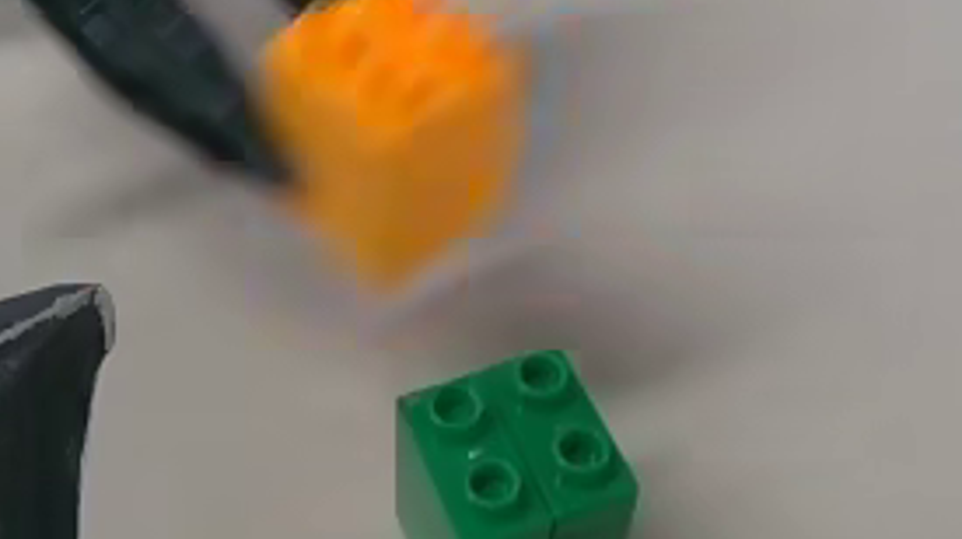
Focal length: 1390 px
Between the green cube at <519, 491> and the orange-yellow cube at <390, 120>, the distance is 6.2 cm.
The z-distance from the camera to the green cube at <519, 491> is 21.5 cm.
A gripper closing on the orange-yellow cube at <390, 120> needs an opening of about 4.8 cm.
The orange-yellow cube at <390, 120> lies at roughly 22.3 cm from the camera.
